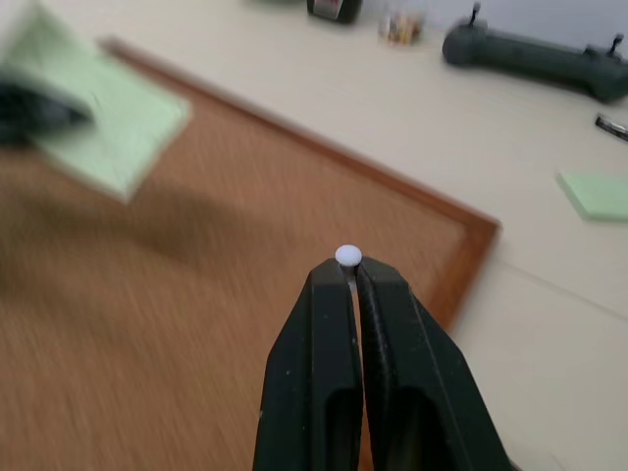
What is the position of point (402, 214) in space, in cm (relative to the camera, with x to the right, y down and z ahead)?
(6.0, -1.5, 24.6)

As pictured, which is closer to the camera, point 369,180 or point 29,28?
point 29,28

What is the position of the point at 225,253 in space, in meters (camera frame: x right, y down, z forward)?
(-0.045, 0.009, 0.209)

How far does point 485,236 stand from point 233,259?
152 millimetres

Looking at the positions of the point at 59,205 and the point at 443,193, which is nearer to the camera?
the point at 59,205

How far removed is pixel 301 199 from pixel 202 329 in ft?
0.34

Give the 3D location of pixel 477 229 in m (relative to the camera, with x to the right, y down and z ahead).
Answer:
(0.106, -0.005, 0.241)

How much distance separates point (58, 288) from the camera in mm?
185

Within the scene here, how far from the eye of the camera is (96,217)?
217mm

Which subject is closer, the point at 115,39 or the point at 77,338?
the point at 77,338

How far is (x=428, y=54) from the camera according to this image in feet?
1.54

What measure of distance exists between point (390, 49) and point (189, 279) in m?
0.40

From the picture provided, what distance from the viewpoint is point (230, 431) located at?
0.15 m

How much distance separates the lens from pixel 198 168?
255 millimetres

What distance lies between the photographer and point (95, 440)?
0.14 m

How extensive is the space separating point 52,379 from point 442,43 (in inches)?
21.30

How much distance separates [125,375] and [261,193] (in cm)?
12.9

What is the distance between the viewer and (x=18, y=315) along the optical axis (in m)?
0.17

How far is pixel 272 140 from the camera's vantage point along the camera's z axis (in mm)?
286

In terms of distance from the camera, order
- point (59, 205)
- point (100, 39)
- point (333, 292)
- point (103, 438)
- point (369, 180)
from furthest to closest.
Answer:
point (100, 39), point (369, 180), point (59, 205), point (103, 438), point (333, 292)

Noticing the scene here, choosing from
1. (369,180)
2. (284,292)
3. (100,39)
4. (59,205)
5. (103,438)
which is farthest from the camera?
(100,39)

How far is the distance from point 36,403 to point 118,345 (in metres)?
0.03

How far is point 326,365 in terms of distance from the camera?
0.200 ft
